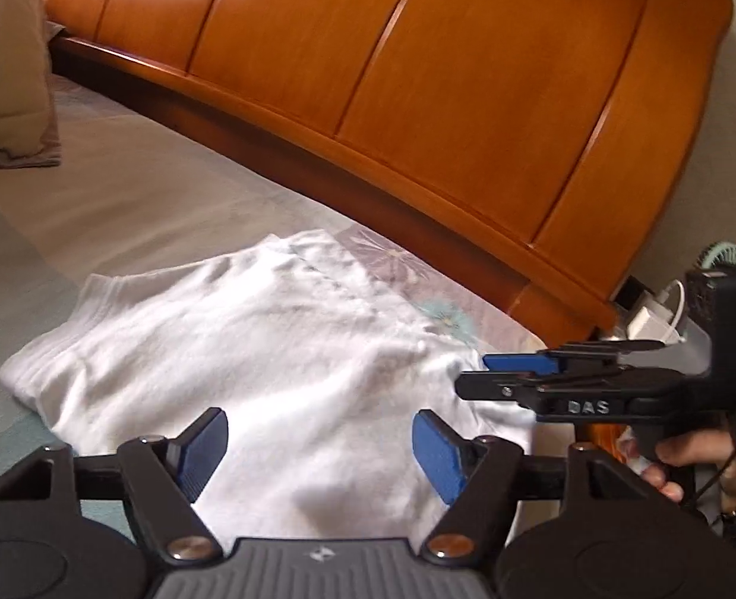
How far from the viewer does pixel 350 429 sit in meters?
0.215

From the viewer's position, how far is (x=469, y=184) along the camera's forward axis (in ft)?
1.587

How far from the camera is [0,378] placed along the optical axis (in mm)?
162

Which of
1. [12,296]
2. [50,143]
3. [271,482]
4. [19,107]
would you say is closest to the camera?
[271,482]

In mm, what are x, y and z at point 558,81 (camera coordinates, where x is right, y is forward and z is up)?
(219, 422, 243)

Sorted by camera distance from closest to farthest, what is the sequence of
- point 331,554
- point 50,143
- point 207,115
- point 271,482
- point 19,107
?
point 331,554 → point 271,482 → point 19,107 → point 50,143 → point 207,115

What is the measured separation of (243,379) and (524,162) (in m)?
0.392

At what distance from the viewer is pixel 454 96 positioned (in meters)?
0.462

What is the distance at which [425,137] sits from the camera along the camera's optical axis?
1.592ft

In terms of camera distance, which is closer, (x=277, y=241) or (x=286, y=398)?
(x=286, y=398)

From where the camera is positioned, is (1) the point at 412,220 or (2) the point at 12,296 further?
(1) the point at 412,220

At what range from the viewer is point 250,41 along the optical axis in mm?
511

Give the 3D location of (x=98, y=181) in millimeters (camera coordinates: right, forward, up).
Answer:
(-249, 350, 114)

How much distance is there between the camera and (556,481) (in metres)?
0.085

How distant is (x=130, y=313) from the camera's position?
0.219 metres

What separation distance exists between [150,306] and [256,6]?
483 mm

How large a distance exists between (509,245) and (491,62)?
0.211 metres

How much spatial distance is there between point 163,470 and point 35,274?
9.18 inches

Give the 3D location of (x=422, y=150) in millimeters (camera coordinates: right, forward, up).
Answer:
(65, 491, 171)

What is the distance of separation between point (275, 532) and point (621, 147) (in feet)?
1.601

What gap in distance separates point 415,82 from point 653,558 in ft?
1.676

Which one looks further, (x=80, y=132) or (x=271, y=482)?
(x=80, y=132)

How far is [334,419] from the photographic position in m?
0.217
